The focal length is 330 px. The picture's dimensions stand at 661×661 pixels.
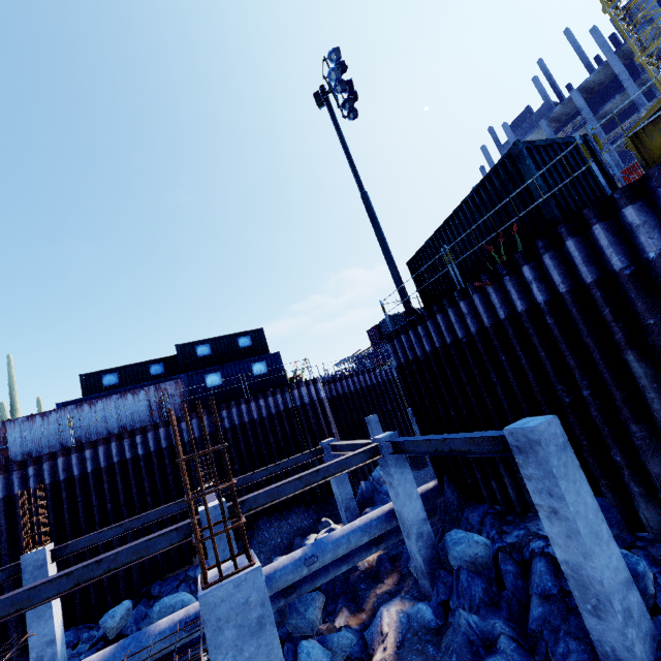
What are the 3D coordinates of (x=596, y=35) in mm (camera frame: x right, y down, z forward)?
(28918, -32063, 35938)

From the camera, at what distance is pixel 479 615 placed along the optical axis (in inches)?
277

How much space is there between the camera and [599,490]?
6969 mm

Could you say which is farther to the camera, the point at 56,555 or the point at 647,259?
the point at 56,555

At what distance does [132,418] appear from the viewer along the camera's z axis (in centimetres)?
1794

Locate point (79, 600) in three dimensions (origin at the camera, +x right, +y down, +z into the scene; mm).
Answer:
(-10053, 10796, 13211)

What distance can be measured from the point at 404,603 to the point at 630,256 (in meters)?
9.84

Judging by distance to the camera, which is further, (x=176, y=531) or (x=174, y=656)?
(x=176, y=531)

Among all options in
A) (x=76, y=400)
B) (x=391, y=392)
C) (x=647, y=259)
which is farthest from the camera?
(x=391, y=392)

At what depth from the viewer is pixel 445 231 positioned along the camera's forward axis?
36.0 ft

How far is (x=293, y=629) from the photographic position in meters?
9.69

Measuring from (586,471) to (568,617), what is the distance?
273cm

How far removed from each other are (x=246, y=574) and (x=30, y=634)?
11550mm

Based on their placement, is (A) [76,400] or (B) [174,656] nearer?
(B) [174,656]

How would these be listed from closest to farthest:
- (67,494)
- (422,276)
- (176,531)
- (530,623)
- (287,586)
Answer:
(530,623) < (176,531) < (287,586) < (422,276) < (67,494)

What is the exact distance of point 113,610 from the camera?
1113 cm

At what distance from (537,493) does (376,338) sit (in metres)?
32.5

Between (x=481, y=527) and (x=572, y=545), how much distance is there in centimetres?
459

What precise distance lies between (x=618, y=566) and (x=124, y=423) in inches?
788

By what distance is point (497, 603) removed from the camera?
284 inches

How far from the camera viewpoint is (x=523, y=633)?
6.47 meters

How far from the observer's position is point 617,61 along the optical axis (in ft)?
114

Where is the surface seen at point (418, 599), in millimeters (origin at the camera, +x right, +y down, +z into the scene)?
(2444, 7447, 9148)
